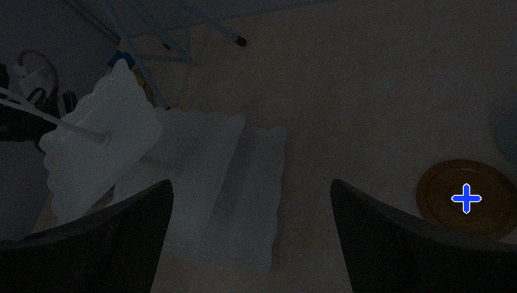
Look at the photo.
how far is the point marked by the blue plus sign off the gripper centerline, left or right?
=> Right 0.28 m.
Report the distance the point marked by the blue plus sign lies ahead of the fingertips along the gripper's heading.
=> 0.09 m.
